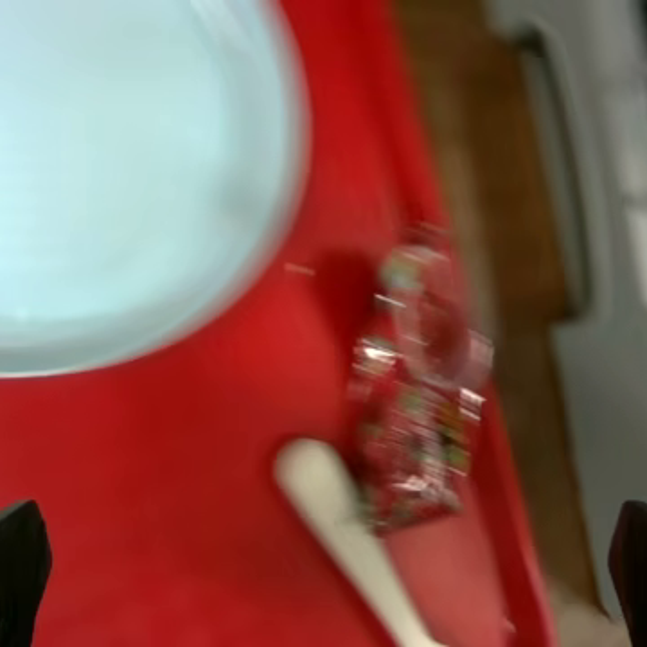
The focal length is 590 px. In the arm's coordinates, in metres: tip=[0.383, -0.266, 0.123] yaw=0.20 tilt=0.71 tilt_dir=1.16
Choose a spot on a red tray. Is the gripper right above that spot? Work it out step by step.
Red tray: at (137, 443)
Going straight down, the gripper lands at: (172, 449)
Error right in the picture ≈ -0.012 m
Error up in the picture ≈ 0.003 m
Picture right, in the arm's axes = (cos(yaw), sin(yaw)) = (cos(0.20), sin(0.20)) = (0.980, 0.199)
Picture up, in the arm's axes = (-sin(yaw), cos(yaw)) = (-0.199, 0.980)
Move = error right · picture right + error up · picture up = -0.012 · (0.980, 0.199) + 0.003 · (-0.199, 0.980) = (-0.012, 0.001) m
New position = tip + move = (0.383, -0.266) + (-0.012, 0.001) = (0.371, -0.265) m
Length of the move = √((-0.012)² + 0.001²) = 0.012 m
Lined up (within 0.02 m)? 0.012 < 0.02, so yes
